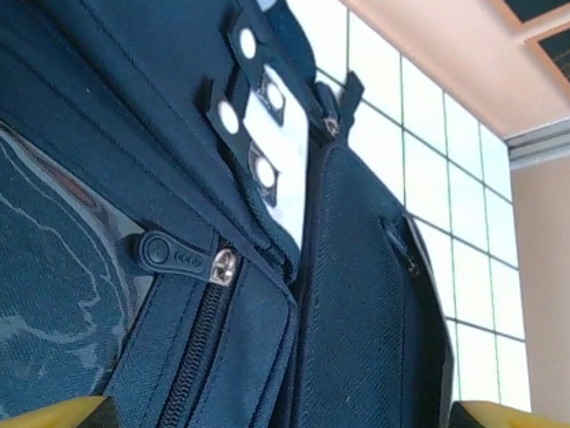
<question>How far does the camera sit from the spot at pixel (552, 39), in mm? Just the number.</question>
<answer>665</answer>
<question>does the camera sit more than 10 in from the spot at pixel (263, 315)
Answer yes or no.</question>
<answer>no</answer>
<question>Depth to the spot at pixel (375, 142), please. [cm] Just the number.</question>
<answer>56.6</answer>
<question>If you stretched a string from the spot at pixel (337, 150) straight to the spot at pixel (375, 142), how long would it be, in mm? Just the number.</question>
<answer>247</answer>
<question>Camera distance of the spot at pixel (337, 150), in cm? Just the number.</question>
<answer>32.9</answer>
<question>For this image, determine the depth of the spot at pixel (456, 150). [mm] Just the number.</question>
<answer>707</answer>
